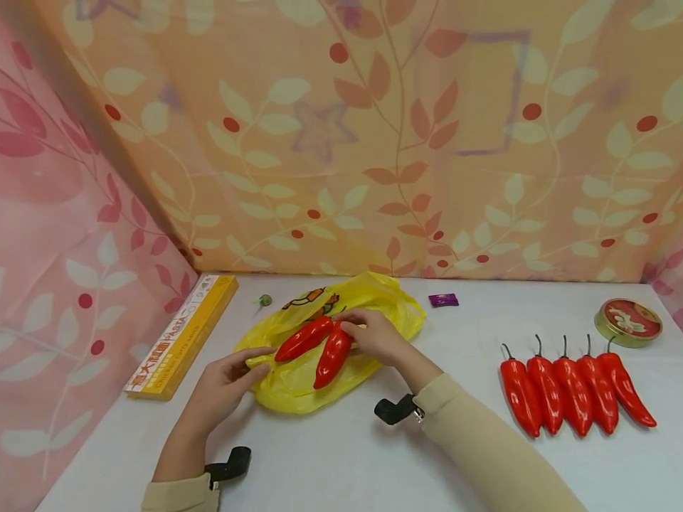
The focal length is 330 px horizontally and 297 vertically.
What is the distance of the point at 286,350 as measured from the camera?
0.61 m

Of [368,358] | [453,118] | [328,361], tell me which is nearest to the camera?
[453,118]

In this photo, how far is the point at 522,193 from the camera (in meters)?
0.53

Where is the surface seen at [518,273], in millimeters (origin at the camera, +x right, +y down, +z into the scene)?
(385, 41, 682)

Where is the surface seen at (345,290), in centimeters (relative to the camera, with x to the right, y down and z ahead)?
(1.0, 8.0, 70.1)

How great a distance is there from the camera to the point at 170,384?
59.6 cm

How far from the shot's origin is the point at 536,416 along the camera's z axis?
46.5 centimetres

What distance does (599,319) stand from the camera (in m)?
0.58

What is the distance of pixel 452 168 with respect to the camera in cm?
52.7

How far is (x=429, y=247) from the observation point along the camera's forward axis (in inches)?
26.05

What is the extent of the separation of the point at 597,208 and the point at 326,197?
475 millimetres

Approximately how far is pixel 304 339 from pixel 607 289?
0.65 m

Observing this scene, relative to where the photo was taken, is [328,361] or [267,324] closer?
[328,361]

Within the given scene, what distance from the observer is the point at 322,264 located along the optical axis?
74.0 cm

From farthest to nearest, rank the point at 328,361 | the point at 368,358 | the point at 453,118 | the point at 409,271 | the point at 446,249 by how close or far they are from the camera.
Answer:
the point at 409,271
the point at 446,249
the point at 368,358
the point at 328,361
the point at 453,118

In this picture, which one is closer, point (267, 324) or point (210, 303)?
point (267, 324)

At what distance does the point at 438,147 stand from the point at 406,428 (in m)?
0.48

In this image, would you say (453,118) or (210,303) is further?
(210,303)

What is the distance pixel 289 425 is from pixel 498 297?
0.47m

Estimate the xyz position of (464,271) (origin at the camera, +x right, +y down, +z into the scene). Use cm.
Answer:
(26.9, 3.6, 70.1)

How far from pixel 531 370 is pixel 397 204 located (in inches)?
15.44

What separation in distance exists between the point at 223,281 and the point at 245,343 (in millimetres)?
206

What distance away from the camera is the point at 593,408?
1.516 feet
